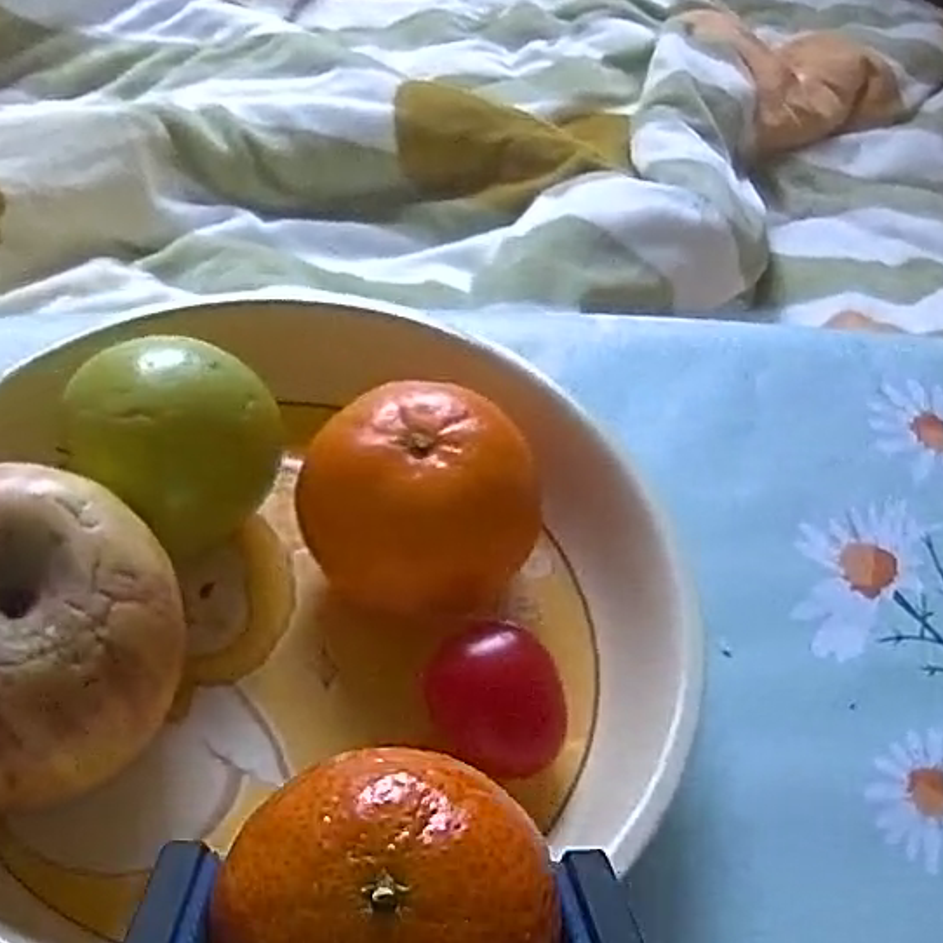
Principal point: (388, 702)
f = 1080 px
How is the apple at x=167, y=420 positioned relative to the camera? Give its x, y, z in centimeters, where the axes are x right, y down, z forward. Answer: (-5.0, -4.1, 23.8)
Estimate where the mandarin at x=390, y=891 is relative to the camera in 3D, returning x, y, z in centimeters with axes x right, y down, z forward. Answer: (0.0, 2.7, 9.6)
